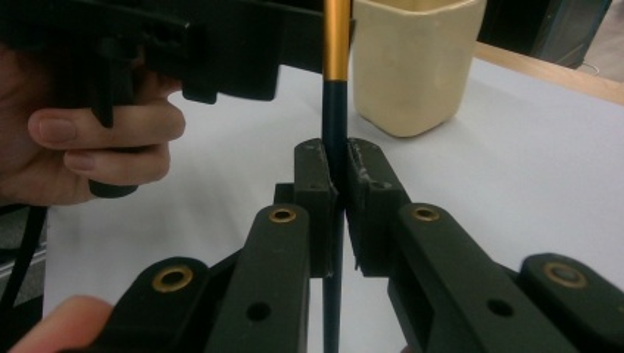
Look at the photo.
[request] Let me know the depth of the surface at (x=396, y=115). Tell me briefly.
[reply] About 27.6 centimeters.
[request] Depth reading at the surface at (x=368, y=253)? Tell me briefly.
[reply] Maybe 7.6 centimeters.
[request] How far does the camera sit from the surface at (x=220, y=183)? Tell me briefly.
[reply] 27.2 centimeters, roughly.
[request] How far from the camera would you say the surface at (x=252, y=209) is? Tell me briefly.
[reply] Somewhere near 24.6 centimeters.
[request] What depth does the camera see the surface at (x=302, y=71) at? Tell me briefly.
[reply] Approximately 42.9 centimeters.
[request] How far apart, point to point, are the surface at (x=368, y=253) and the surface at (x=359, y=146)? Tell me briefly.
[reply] I get 3.0 centimeters.
